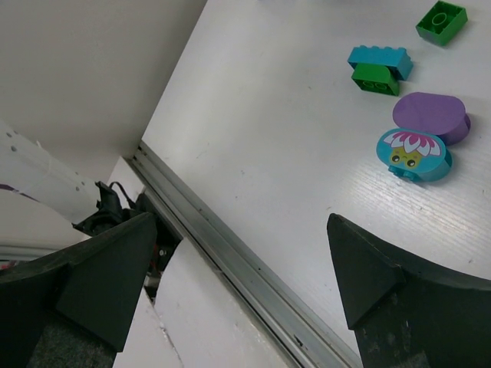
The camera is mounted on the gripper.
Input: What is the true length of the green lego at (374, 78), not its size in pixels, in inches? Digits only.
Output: 1.9
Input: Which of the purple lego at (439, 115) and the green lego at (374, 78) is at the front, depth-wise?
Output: purple lego
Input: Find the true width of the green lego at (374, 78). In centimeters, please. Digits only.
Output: 3.1
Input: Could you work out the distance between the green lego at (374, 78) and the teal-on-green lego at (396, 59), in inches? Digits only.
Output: 1.1
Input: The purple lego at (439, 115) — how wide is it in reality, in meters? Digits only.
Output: 0.038
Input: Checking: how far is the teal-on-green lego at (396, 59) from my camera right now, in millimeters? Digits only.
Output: 315
